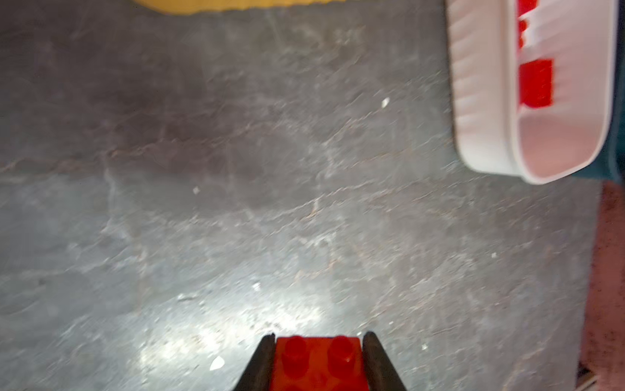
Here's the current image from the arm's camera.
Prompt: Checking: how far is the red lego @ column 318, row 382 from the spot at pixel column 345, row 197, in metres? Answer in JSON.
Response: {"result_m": 0.154}

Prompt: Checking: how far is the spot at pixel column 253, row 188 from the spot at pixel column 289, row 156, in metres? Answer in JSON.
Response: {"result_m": 0.036}

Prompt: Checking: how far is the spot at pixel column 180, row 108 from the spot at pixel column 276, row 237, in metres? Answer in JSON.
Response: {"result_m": 0.106}

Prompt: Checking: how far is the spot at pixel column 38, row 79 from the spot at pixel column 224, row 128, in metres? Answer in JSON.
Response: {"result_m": 0.095}

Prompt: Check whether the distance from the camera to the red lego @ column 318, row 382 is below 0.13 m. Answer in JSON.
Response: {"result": true}

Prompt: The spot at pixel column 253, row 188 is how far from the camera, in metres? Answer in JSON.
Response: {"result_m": 0.188}

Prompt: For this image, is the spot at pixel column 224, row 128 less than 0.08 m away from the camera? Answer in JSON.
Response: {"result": false}

